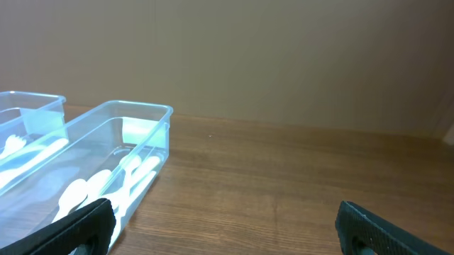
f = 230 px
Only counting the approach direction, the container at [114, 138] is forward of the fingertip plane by 330 millimeters.
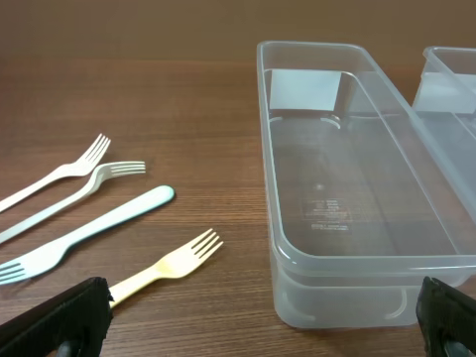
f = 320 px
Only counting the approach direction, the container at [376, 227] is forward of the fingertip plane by 186 millimeters.
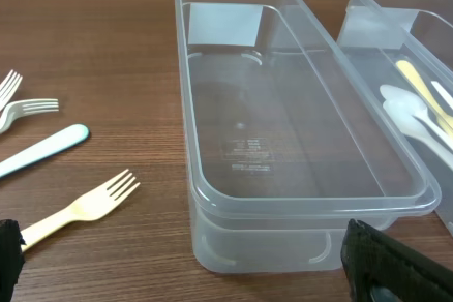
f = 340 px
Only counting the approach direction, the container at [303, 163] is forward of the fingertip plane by 191 millimeters.
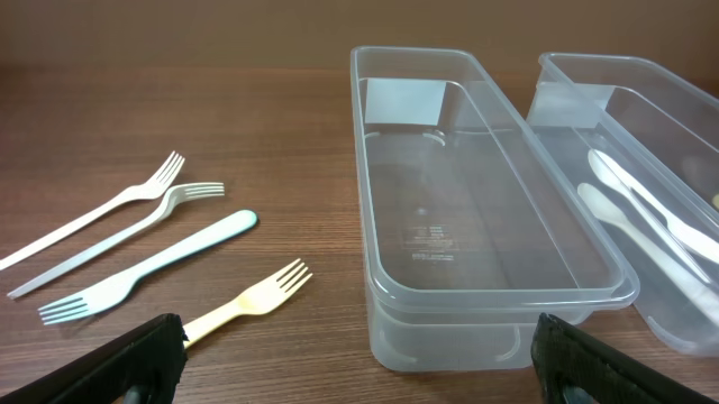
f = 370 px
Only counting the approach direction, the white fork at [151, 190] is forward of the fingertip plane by 239 millimeters.
